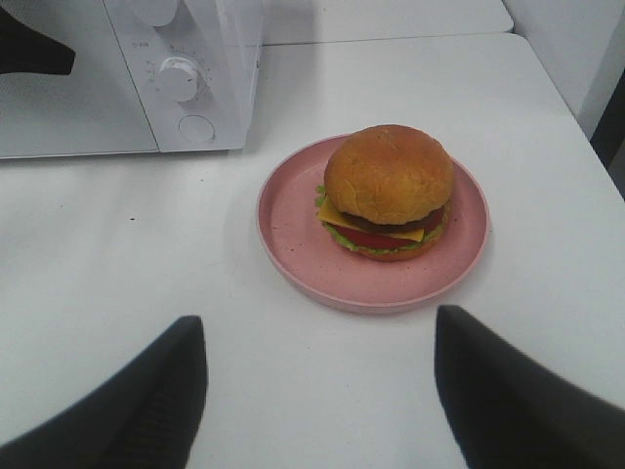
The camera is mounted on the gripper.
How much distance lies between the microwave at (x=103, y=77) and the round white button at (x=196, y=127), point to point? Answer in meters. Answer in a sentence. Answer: The Euclidean distance from the microwave at (x=103, y=77) to the round white button at (x=196, y=127) measures 0.094 m.
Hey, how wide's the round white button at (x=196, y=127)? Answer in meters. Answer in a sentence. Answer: The physical width of the round white button at (x=196, y=127) comes out to 0.034 m.
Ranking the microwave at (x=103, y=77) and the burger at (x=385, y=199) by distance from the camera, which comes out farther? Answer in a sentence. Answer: Ranking the microwave at (x=103, y=77) and the burger at (x=385, y=199) by depth, the farther comes out as the microwave.
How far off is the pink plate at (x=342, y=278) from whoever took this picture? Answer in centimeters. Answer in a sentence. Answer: The range from the camera to the pink plate at (x=342, y=278) is 42.5 cm.
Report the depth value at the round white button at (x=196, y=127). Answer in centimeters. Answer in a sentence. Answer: The range from the camera to the round white button at (x=196, y=127) is 49.3 cm.
